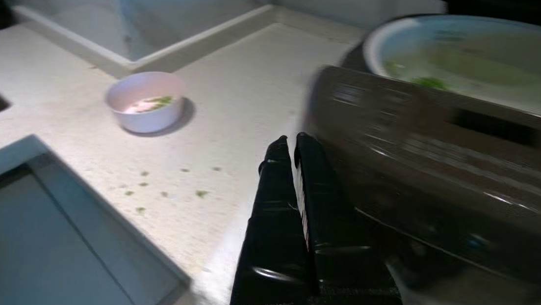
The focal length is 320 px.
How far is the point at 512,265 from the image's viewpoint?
0.15m

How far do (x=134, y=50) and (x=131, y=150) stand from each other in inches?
7.99

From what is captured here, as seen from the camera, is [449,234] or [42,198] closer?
[449,234]

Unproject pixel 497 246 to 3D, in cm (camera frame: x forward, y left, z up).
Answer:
(15.3, -11.2, -4.6)

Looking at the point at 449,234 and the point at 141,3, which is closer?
the point at 449,234

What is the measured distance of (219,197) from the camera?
0.39 m

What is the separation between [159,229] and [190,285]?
0.08 metres

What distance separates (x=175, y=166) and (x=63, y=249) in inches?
15.37

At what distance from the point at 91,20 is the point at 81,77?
10.7 cm

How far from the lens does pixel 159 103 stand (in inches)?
20.72

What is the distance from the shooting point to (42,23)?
26.92 inches

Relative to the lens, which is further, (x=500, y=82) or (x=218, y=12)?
(x=218, y=12)

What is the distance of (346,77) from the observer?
0.22 metres

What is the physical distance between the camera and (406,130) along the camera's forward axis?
18.2cm

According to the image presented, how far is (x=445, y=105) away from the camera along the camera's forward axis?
0.632 ft

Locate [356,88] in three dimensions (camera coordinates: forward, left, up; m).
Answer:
(0.212, -0.057, 0.043)

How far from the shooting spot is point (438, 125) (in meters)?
0.18
